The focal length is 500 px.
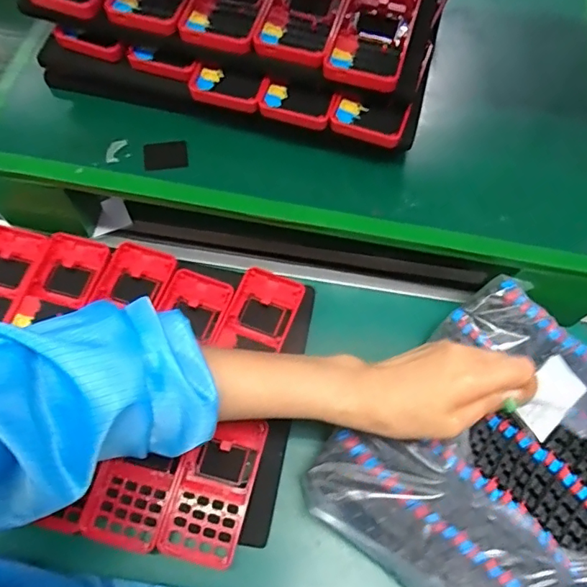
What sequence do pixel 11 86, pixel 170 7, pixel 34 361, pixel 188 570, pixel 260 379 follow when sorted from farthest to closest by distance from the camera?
pixel 11 86
pixel 170 7
pixel 188 570
pixel 260 379
pixel 34 361

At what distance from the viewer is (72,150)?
46.3cm

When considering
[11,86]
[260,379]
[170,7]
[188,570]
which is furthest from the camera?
[11,86]

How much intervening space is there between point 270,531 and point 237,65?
15.84 inches

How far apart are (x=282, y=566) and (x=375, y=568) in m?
0.078

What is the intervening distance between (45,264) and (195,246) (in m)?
0.150

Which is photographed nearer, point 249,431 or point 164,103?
point 249,431

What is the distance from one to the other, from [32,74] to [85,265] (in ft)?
0.632

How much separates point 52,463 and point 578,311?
465 millimetres

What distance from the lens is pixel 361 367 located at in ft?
1.210

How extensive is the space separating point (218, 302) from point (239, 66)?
0.701ft

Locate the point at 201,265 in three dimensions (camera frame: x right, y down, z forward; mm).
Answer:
(-97, -29, 527)

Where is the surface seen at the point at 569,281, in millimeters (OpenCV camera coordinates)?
(241, -10, 435)

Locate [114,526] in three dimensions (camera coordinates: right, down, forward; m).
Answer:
(-0.148, 0.193, 0.404)

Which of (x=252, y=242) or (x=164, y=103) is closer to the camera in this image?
(x=164, y=103)

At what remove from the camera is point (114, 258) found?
0.505 m

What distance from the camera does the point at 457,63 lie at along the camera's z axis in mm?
541

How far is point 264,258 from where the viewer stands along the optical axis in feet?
1.742

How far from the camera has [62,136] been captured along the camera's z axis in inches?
18.67

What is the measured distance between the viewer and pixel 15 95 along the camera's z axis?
0.499m

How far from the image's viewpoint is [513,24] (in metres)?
0.574

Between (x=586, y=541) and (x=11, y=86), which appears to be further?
(x=11, y=86)

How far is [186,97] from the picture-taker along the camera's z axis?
46.7 cm
